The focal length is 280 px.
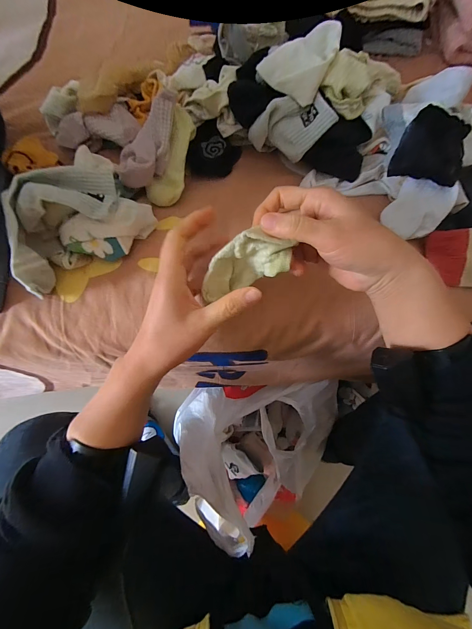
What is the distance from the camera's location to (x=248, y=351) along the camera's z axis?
1.141 feet

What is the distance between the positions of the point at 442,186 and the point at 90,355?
1.447ft

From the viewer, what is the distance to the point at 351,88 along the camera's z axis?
0.30 meters

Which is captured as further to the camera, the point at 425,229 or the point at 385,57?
the point at 385,57

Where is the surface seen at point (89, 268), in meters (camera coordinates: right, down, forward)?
(-0.169, -0.053, 0.321)

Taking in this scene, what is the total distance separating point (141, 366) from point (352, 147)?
339 mm

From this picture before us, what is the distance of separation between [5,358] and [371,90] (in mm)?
525

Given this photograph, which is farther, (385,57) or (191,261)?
(385,57)

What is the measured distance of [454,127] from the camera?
27.7cm

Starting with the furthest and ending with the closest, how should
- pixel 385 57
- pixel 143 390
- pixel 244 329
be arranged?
pixel 385 57 > pixel 244 329 > pixel 143 390

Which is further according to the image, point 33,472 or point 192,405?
point 192,405

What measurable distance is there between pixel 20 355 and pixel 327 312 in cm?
36.7

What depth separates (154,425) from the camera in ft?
2.21

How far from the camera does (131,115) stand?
14.26 inches

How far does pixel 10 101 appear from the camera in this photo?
37.9cm

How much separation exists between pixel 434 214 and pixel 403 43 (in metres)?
0.35

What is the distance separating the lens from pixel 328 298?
319 millimetres

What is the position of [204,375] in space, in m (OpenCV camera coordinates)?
(-0.054, 0.105, 0.483)

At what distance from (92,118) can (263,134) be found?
0.700ft

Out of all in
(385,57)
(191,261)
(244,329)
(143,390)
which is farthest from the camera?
(385,57)

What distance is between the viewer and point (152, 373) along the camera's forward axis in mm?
244

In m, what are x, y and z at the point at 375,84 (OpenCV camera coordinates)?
(0.154, -0.253, 0.307)

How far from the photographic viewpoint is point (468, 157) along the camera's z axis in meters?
0.29
